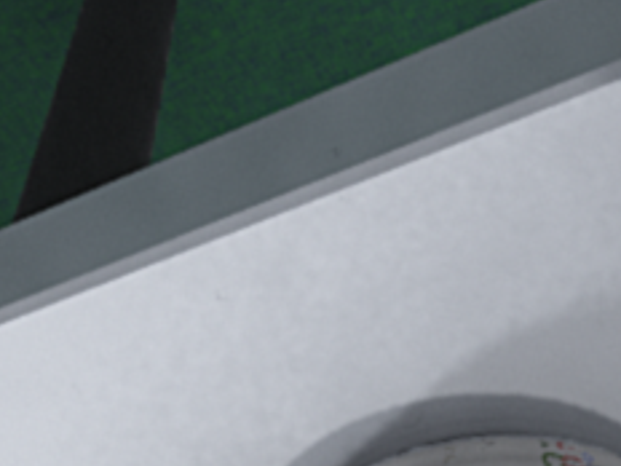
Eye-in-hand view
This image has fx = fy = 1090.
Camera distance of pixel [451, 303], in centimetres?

19.0 cm

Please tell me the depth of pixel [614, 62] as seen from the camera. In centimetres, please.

16.3 cm

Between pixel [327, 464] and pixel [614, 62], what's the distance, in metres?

0.098 m

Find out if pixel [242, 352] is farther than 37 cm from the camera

no

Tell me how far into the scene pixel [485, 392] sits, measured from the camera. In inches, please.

8.0 in

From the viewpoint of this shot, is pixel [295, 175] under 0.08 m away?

no

